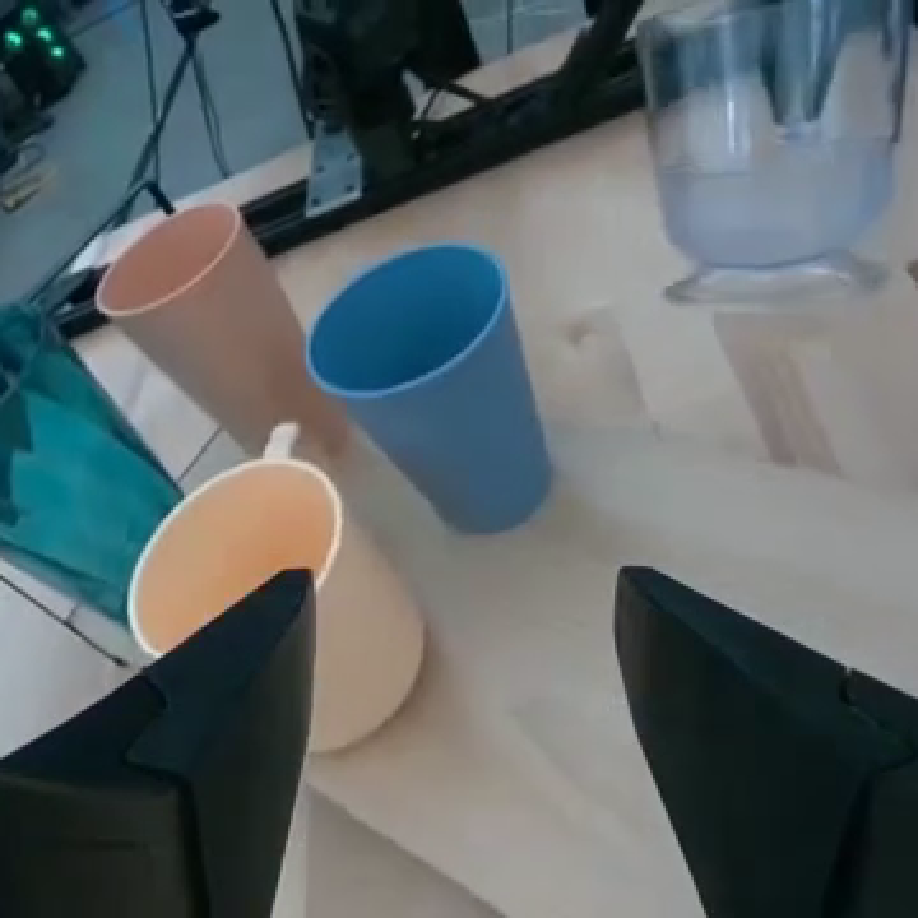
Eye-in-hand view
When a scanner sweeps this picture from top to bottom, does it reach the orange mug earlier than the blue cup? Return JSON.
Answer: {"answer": "no"}
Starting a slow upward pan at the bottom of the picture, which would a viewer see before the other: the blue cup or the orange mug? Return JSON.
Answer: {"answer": "the orange mug"}
